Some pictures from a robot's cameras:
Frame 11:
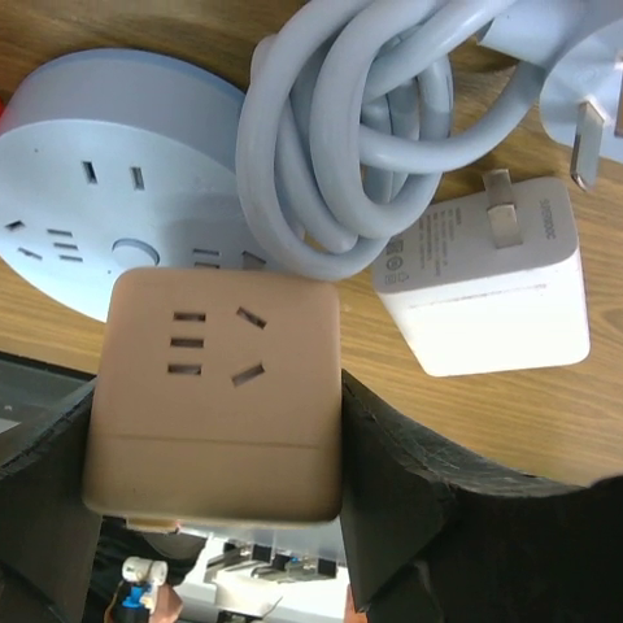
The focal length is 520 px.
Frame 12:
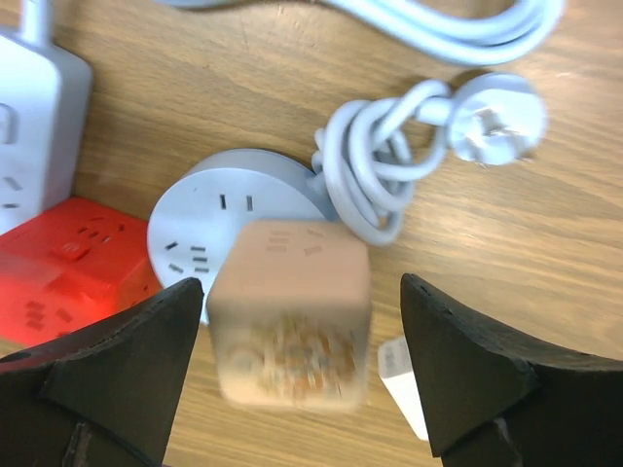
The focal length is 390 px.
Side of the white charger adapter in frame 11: right.
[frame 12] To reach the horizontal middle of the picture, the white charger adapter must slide right.
